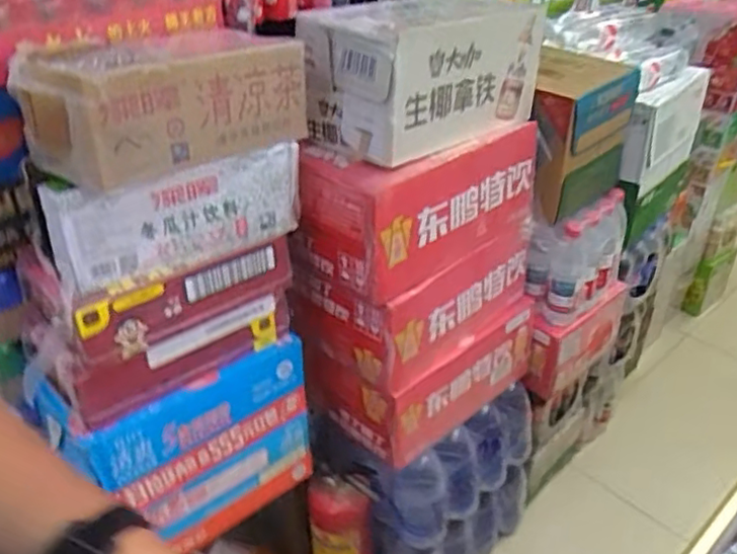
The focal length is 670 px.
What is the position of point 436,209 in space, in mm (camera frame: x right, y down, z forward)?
(106, -106, 1042)

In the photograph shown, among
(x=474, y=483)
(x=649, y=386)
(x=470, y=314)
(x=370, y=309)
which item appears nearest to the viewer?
(x=370, y=309)

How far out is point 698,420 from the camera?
2.034 m

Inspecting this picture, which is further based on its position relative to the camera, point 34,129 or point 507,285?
point 507,285

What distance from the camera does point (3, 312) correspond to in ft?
3.085

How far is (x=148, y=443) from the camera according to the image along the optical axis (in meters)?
0.927

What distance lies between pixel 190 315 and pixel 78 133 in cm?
29.7

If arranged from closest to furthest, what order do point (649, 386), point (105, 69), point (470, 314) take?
point (105, 69), point (470, 314), point (649, 386)

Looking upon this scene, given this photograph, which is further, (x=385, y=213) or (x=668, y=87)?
(x=668, y=87)

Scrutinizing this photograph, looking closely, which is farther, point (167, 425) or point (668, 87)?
point (668, 87)

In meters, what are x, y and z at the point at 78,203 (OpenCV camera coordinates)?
(-0.347, -0.088, 0.792)

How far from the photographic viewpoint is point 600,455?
1860 millimetres

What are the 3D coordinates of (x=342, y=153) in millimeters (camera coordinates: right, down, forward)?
(-41, -193, 1044)

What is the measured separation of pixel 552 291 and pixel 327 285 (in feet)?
1.579

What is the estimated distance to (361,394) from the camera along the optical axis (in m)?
1.197

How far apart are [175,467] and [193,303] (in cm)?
25.8

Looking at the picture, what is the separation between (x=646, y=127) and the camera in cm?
128.0

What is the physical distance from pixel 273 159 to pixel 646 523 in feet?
4.530

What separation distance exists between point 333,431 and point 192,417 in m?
0.522

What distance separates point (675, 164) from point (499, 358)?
582 millimetres

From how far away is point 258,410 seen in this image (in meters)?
1.048

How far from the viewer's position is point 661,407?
2041mm

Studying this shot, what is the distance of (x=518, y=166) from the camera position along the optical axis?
1.152m
